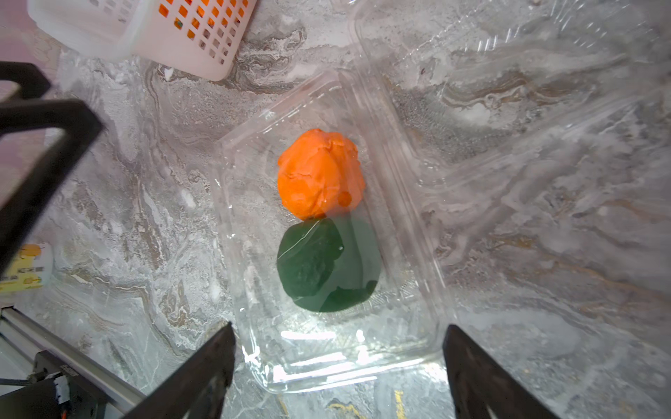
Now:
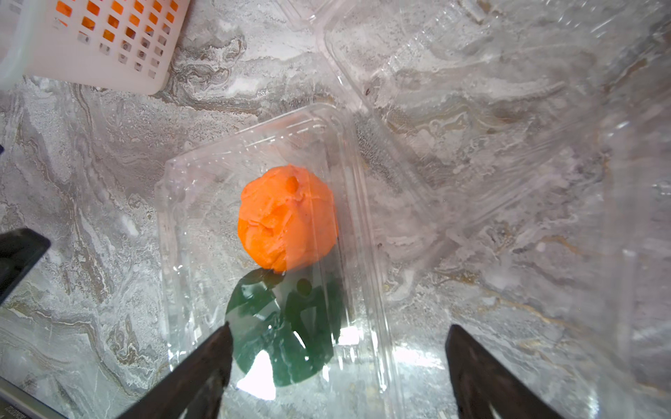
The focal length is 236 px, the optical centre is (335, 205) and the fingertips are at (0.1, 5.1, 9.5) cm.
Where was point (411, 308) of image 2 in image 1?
[463, 272]
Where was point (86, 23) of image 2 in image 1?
[182, 9]
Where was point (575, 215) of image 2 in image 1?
[640, 179]
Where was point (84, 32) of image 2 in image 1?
[179, 18]
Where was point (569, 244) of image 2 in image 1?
[634, 207]
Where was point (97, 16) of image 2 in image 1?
[190, 5]
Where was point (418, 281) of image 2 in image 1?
[471, 246]
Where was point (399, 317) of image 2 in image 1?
[451, 281]
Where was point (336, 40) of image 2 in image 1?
[392, 26]
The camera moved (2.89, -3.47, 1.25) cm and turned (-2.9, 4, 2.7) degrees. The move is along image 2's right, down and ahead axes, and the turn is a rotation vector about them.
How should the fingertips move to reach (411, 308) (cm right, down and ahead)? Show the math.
In image 1: (463, 272)
Lens distortion: small
Corrected for the turn = (463, 272) rotated by (2.9, -4, -2.7) degrees = (444, 252)
Shift in y = 252 - 308 = -56 px
Pixels from centre = 252 - 205 = 47 px
Depth = (focal length * move down - pixels from centre * move ahead) / shift = (236 * (-3.47) - 47 * 1.25) / (-56) = (-818.92 - 58.75) / (-56) = -877.67 / (-56) = 15.7 cm
Right of the camera ≈ 5.1 cm
Down from the camera ≈ 6.4 cm
Offset = (right, down, depth) - fingertips = (5.1, 6.4, 15.7) - (0.1, 5.1, 9.5) = (5.0, 1.3, 6.2) cm
If I closed now, would that point be between the fingertips? no
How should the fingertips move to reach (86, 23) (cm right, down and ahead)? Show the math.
In image 1: (182, 9)
Lens distortion: small
Corrected for the turn = (182, 9) rotated by (2.9, -4, -2.7) degrees = (139, -15)
Shift in x = 139 - 86 = 53 px
Pixels from centre = 139 - 335 = -196 px
Depth = (focal length * move right - pixels from centre * move ahead) / shift = (236 * 2.89 - (-196) * 1.25) / 53 = (682.04 - (-245)) / 53 = 927.04 / 53 = 17.5 cm
Right of the camera ≈ -18.5 cm
Down from the camera ≈ -12.6 cm
Offset = (right, down, depth) - fingertips = (-18.5, -12.6, 17.5) - (0.1, 5.1, 9.5) = (-18.6, -17.7, 8.0) cm
If I closed now, would that point be between the fingertips? no
